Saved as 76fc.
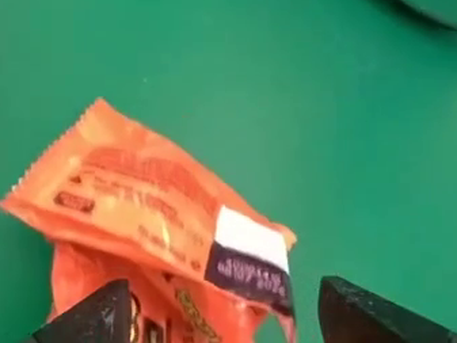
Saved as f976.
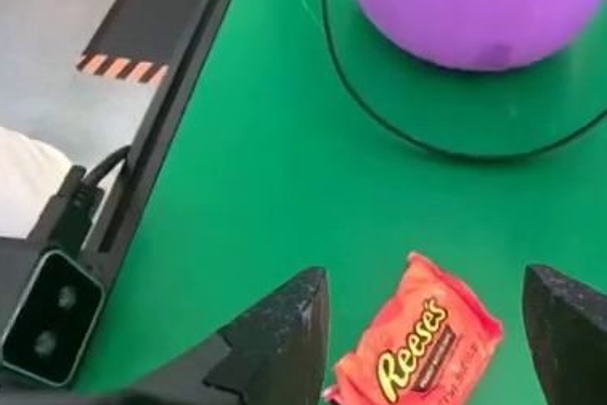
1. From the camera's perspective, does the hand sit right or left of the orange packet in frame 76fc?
right
